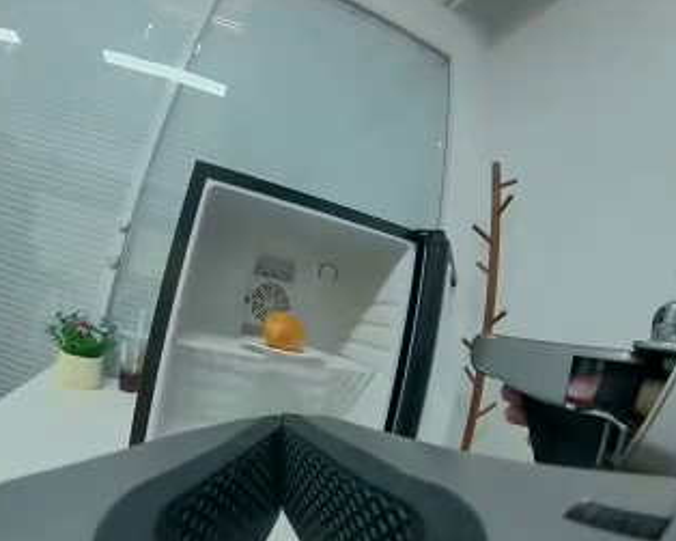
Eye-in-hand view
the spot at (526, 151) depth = 126 centimetres
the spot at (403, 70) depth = 127 centimetres
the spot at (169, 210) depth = 84 centimetres
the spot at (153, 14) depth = 81 centimetres
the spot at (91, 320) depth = 73 centimetres
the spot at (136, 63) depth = 79 centimetres
